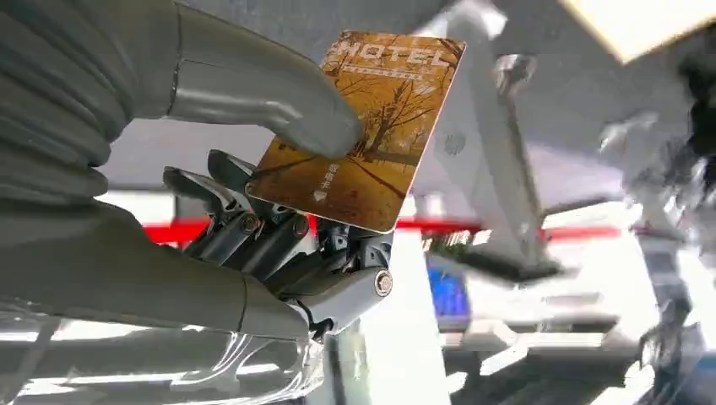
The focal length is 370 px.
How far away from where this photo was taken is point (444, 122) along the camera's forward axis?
4.459 feet
